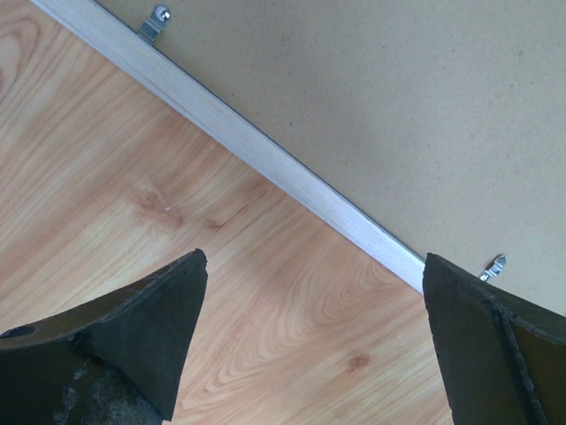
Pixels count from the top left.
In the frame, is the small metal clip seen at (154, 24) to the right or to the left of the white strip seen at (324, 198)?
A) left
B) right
A) left
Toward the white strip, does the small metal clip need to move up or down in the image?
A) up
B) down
B) down
